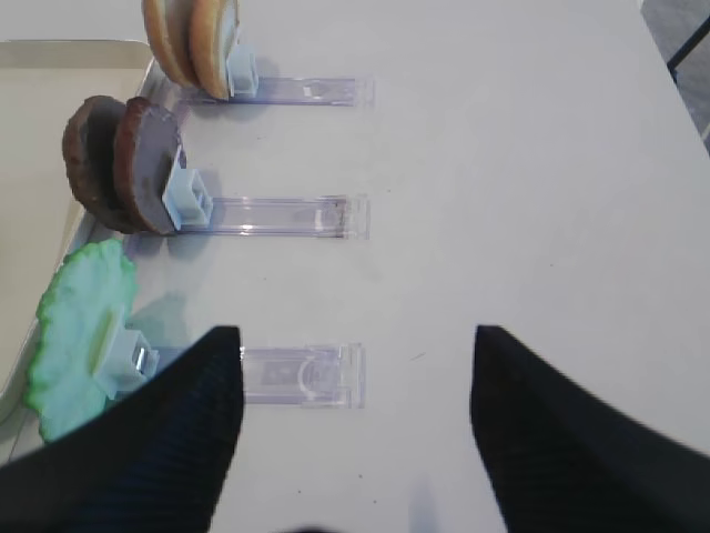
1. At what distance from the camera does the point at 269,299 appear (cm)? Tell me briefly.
In this image, the depth of the point at 269,299 is roughly 34.3 centimeters.
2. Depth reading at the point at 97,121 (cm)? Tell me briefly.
From the lens, the point at 97,121 is about 30.8 centimeters away.
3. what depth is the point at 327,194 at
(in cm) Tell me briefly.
The estimated depth of the point at 327,194 from the camera is 39.5 centimeters.
